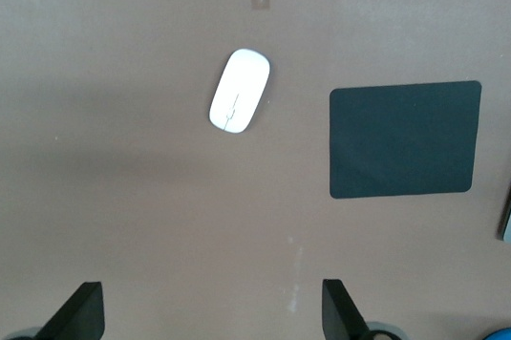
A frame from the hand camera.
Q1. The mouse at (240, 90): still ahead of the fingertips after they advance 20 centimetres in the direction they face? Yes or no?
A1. yes

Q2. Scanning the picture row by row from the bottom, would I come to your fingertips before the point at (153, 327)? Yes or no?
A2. no

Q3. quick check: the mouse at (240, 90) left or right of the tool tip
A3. right

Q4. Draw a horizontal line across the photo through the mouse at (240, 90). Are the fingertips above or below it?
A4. below

